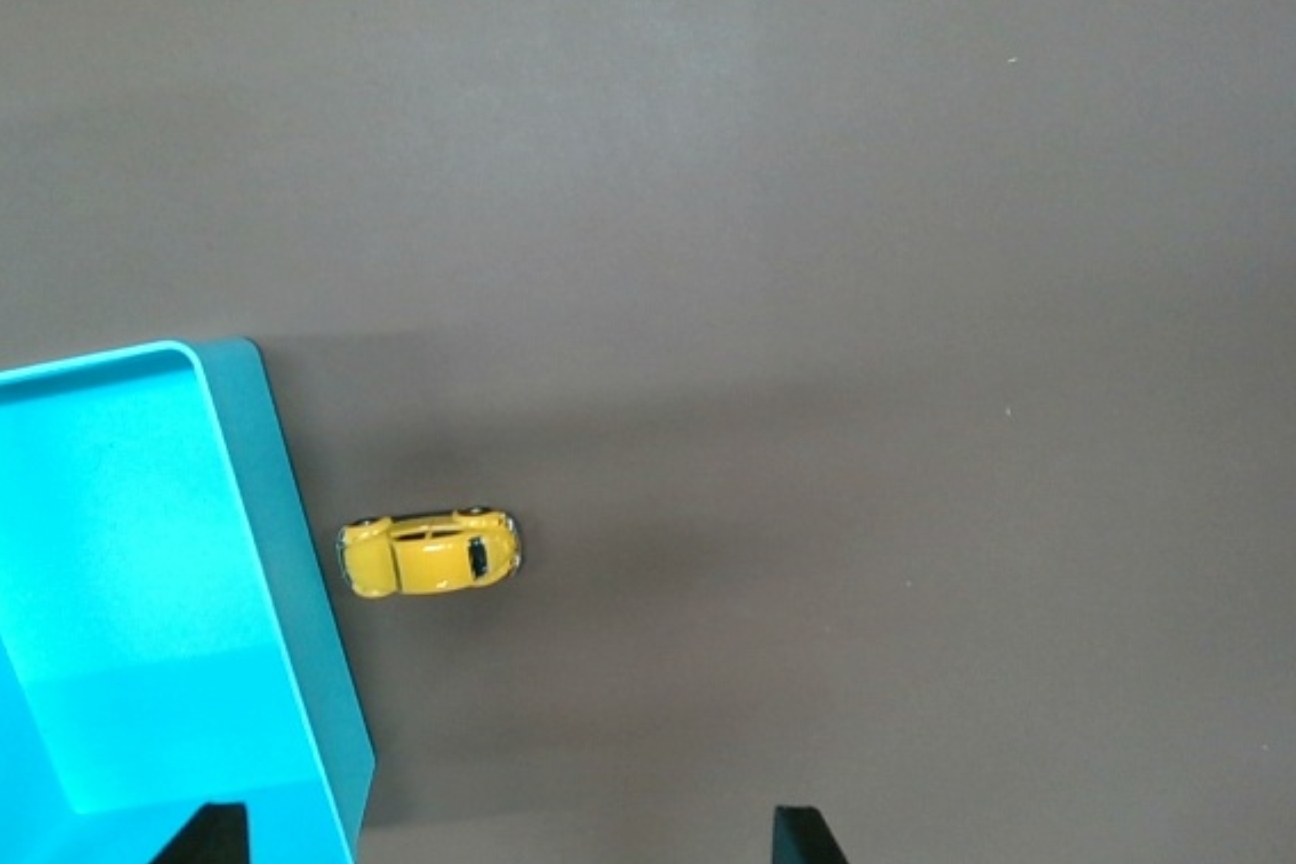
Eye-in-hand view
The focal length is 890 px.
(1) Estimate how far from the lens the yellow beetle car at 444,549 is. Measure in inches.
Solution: About 20.2 in from the camera.
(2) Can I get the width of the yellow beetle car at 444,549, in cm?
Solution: I'd say 4.7 cm.
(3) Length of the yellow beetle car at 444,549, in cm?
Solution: Roughly 10.9 cm at its longest.
